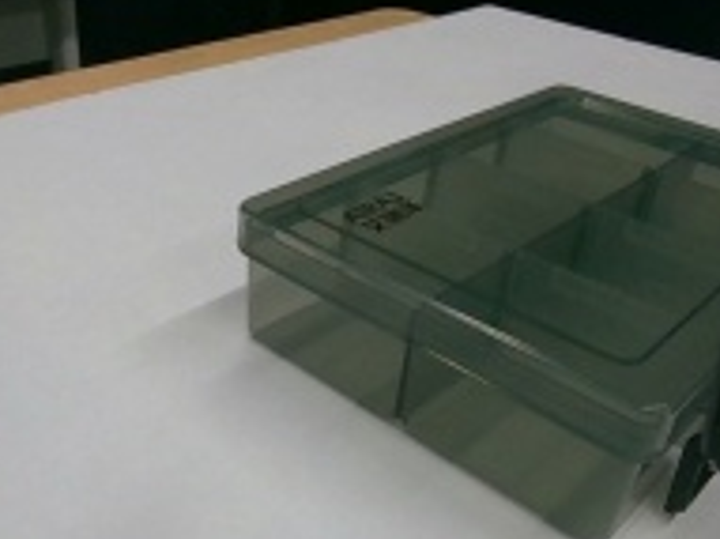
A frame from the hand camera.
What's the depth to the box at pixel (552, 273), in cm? I'd estimate 24.1 centimeters.
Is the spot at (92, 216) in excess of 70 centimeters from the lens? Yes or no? no
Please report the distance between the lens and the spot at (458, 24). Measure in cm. It's roughly 69.1 centimeters from the lens.
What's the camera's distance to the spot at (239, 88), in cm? The depth is 49.0 centimeters.
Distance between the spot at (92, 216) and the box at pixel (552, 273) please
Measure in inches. Somewhere around 7.4 inches.
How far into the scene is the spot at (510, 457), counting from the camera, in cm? About 21.0 centimeters from the camera.
